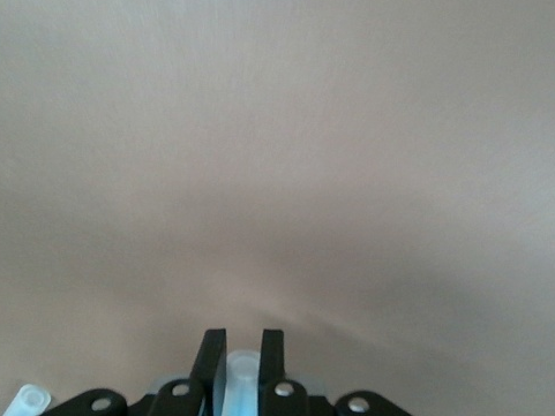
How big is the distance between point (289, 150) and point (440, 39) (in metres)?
0.080

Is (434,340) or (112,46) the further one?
(434,340)

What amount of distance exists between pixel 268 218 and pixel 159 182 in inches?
2.04

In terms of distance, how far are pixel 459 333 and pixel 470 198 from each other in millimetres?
64

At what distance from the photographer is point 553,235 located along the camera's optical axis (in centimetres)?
20.2

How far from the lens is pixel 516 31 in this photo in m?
0.186

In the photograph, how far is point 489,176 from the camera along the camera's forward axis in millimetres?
198

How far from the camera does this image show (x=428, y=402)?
8.57 inches

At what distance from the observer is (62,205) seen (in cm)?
20.5

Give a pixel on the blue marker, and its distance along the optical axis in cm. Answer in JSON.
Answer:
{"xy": [239, 393], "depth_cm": 15.6}

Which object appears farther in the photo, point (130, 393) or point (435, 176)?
point (130, 393)

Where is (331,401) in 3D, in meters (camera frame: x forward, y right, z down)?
(0.218, 0.026, 0.094)

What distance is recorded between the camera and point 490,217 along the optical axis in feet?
0.659

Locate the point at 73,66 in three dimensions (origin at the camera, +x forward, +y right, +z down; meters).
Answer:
(0.194, -0.090, -0.063)

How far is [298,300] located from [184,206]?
0.068m

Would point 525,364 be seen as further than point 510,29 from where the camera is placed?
Yes

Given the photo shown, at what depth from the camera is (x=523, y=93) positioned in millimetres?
191

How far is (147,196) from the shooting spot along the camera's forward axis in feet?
0.667
